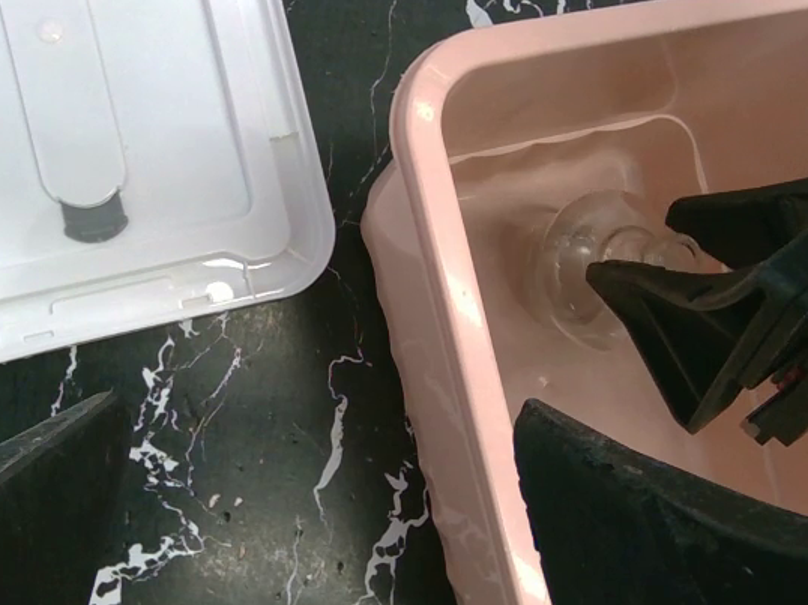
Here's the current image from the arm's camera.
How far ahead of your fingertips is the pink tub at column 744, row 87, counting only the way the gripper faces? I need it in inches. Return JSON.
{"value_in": 7.0}
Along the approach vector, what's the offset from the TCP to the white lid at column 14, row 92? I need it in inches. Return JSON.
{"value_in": 7.6}
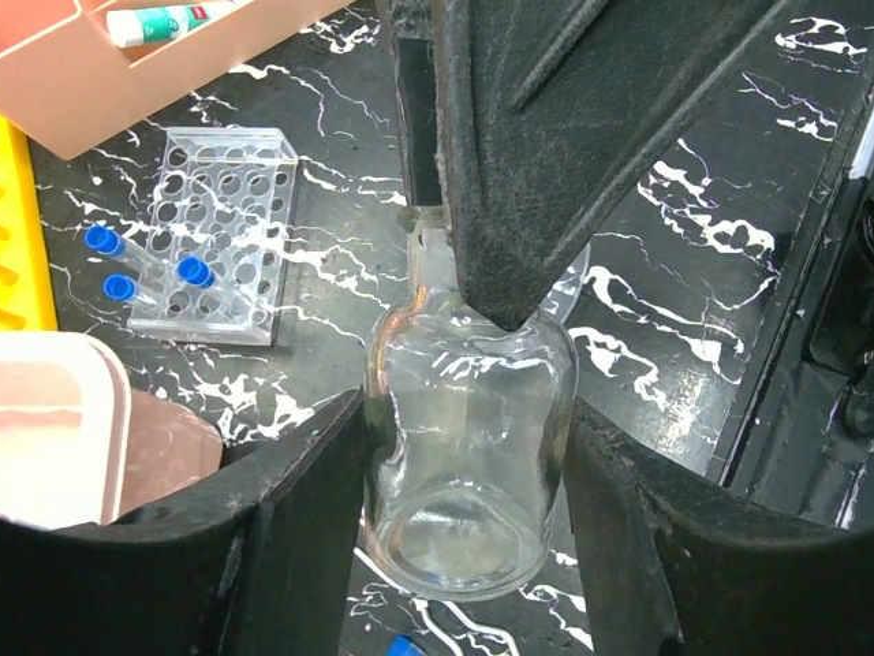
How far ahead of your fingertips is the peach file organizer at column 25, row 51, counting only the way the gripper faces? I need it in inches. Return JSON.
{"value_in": 10.0}
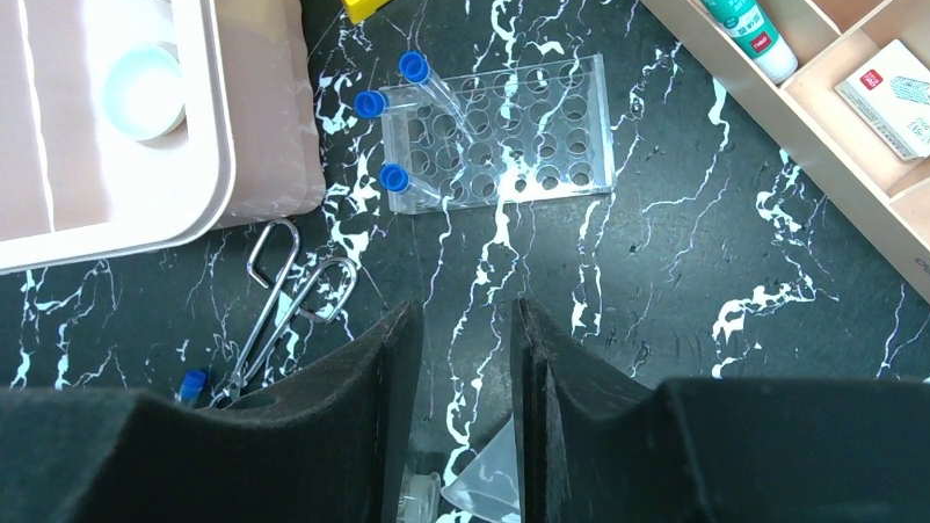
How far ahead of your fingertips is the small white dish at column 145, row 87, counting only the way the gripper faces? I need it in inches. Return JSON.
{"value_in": 9.0}
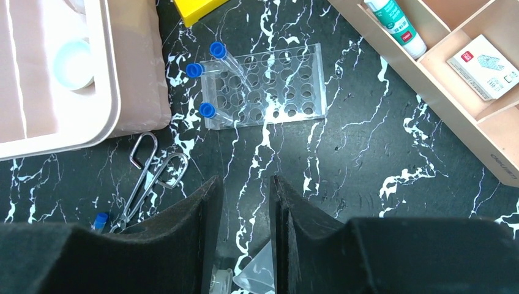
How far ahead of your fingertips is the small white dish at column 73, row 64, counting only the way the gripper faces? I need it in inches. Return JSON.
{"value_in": 8.8}
